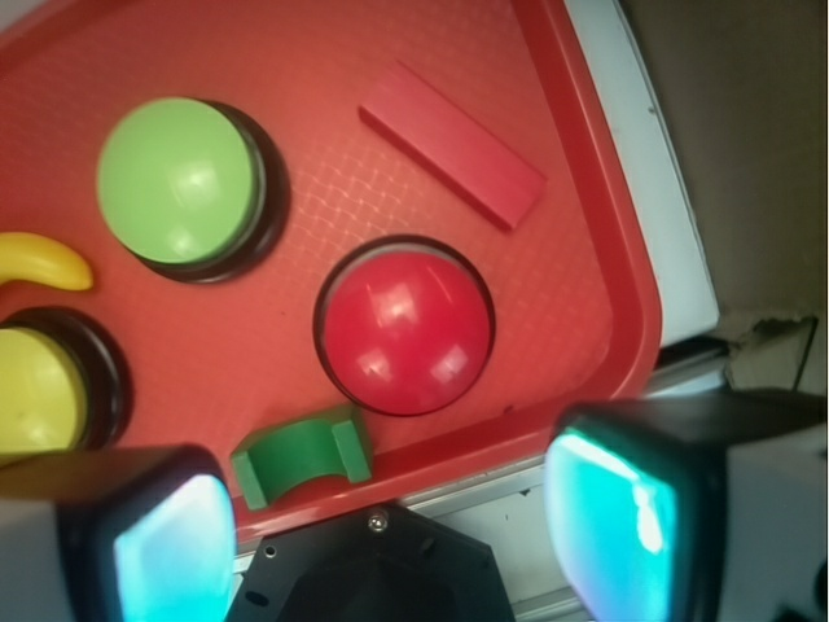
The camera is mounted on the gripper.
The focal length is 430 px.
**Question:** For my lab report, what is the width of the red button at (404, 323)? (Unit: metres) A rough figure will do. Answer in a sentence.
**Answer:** The width across the red button at (404, 323) works out to 0.08 metres.

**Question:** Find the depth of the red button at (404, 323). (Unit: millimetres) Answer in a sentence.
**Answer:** The camera sees the red button at (404, 323) at a depth of 177 millimetres.

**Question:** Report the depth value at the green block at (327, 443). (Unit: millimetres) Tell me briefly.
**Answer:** The depth of the green block at (327, 443) is 207 millimetres.

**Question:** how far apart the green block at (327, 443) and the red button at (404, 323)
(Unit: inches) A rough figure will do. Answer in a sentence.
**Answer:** A string stretched from the green block at (327, 443) to the red button at (404, 323) would measure 3 inches.

